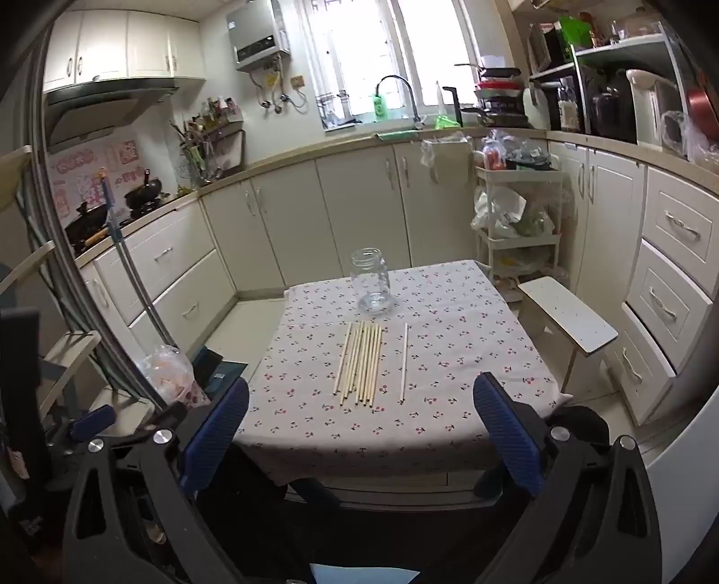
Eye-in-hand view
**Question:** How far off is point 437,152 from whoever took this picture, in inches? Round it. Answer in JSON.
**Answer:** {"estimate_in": 38}

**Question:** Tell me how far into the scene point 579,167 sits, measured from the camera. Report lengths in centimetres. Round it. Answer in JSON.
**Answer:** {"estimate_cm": 73}

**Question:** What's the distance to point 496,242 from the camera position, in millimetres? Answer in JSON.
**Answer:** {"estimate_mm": 1007}

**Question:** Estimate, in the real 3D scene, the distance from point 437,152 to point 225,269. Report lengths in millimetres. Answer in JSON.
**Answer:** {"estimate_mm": 1383}

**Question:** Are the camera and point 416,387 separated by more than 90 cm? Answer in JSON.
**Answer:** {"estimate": false}

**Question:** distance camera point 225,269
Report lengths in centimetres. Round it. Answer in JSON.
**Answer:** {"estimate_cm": 160}

